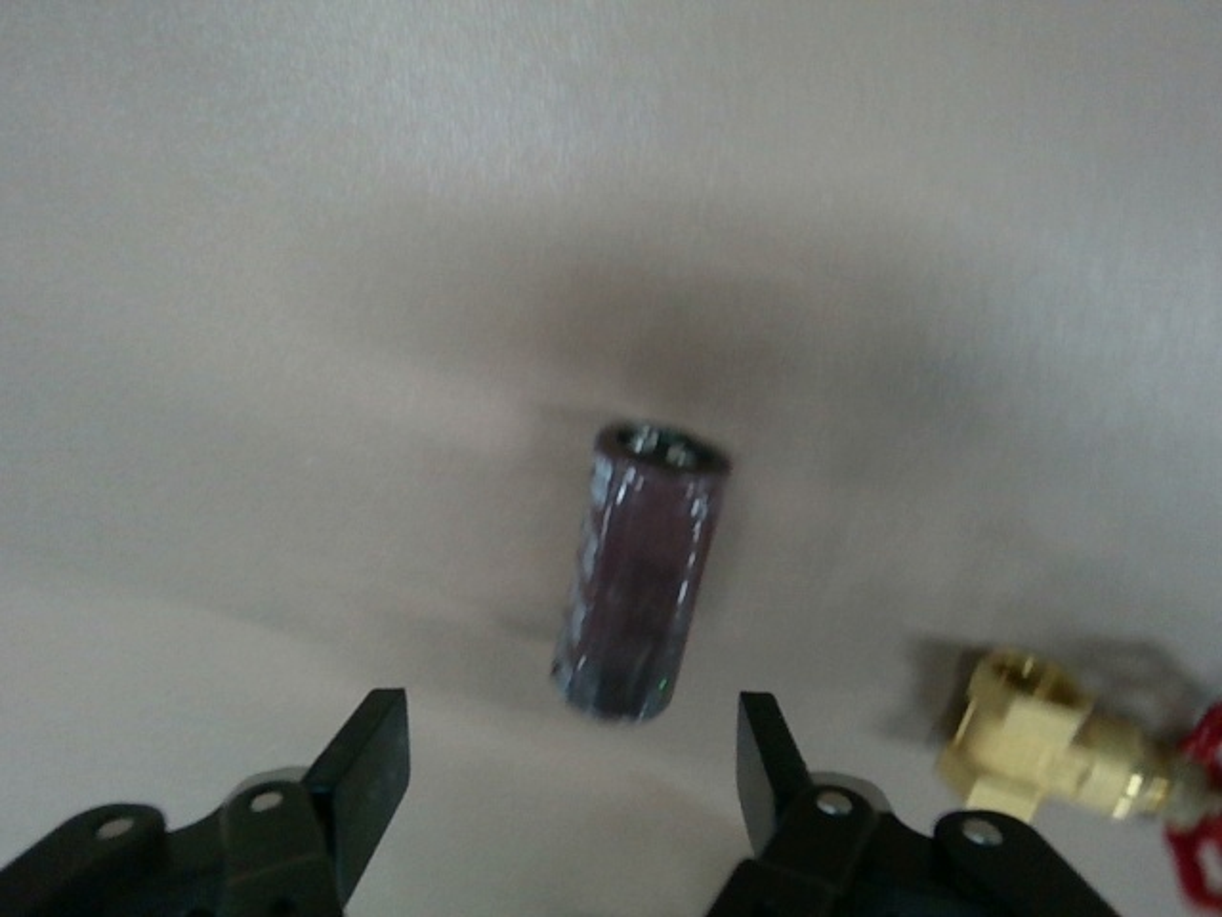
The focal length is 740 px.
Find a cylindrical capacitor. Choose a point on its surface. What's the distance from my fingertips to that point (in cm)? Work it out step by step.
Where the fingertips would meet: at (570, 746), depth: about 16.4 cm
Cylindrical capacitor: at (640, 570), depth: about 15.8 cm
Ahead = object depth - fingertip depth = 15.8 - 16.4 = -0.6 cm
Right of the fingertips: about 1.5 cm
Down from the fingertips: about -4.0 cm
Straight-line distance = sqrt(ahead^2 + right^2 + down^2) = sqrt((-0.6)^2 + 1.5^2 + (-4.0)^2) = 4.3 cm
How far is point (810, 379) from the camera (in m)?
0.17
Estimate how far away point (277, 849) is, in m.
0.10
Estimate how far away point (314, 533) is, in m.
0.18
